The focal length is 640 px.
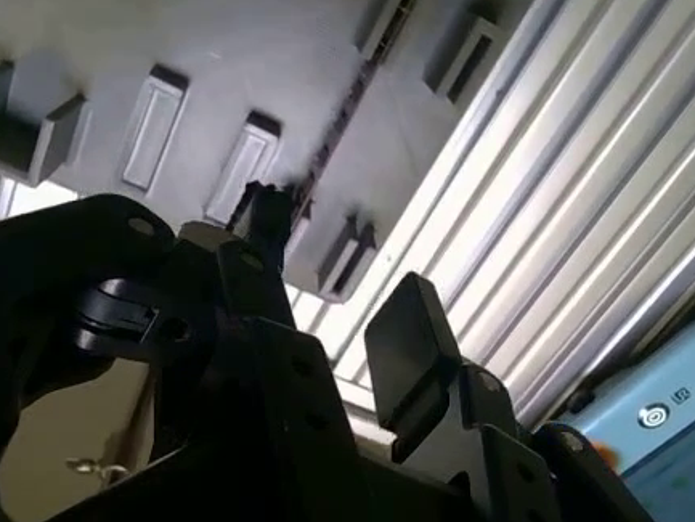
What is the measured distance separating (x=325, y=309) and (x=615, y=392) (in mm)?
165

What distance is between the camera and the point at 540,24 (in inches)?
11.43

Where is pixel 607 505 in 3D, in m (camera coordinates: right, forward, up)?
(0.040, 0.098, -0.038)

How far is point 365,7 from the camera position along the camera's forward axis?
27.5 centimetres

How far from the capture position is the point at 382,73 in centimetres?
28.8

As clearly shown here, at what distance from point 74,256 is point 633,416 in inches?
13.27

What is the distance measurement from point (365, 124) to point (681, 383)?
0.217 meters

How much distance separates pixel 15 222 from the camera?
89mm

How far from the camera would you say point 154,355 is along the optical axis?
0.329ft

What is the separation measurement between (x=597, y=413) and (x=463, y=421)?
0.279 metres

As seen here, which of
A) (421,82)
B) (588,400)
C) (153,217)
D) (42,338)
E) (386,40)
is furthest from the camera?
(588,400)

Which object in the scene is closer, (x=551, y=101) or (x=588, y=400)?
(x=551, y=101)

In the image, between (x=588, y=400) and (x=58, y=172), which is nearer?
(x=58, y=172)

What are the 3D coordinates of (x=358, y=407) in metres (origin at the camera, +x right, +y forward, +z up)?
(0.007, 0.389, -0.090)

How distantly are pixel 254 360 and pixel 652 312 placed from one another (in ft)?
1.099

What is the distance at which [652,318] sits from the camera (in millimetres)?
366

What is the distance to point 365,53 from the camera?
0.869ft

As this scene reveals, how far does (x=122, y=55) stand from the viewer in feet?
0.913

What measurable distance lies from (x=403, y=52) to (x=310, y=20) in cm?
4.3

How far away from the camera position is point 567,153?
1.047ft

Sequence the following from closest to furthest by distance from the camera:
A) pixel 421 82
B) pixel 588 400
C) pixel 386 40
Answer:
pixel 386 40
pixel 421 82
pixel 588 400

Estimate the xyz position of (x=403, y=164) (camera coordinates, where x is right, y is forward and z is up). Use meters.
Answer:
(0.027, 0.308, 0.046)

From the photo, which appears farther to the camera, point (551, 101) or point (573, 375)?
point (573, 375)
